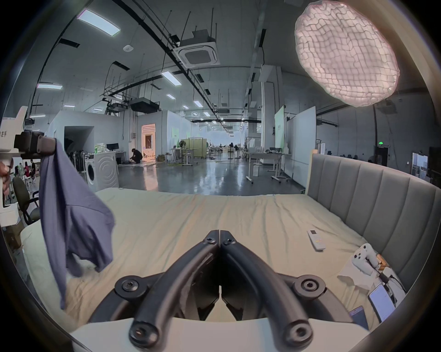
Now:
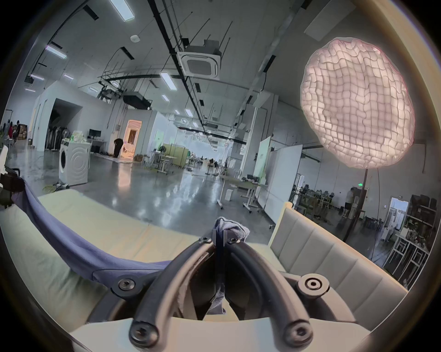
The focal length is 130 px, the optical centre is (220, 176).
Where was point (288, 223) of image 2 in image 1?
[318, 165]
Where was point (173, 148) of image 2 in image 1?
[191, 141]
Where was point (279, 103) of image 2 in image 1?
[283, 73]
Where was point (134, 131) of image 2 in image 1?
[149, 136]
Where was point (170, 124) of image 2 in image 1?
[183, 119]
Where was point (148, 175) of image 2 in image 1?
[173, 172]
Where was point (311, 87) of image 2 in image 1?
[304, 47]
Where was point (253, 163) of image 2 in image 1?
[273, 137]
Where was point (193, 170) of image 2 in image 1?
[215, 158]
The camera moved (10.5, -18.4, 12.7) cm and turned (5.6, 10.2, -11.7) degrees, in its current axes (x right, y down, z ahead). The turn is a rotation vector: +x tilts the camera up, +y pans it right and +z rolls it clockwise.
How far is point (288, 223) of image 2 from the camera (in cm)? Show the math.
In image 1: (318, 165)
Lens distortion: too large to triangulate
Depth by eye ≈ 77.2 cm
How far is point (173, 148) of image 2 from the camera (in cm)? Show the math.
In image 1: (191, 141)
Lens distortion: small
Without the rotation = (191, 141) rotated by (-5.6, -10.2, 11.7) degrees = (173, 145)
Disparity in y = 145 - 148 = -3 px, too small to triangulate
Depth by eye ≈ 657.6 cm
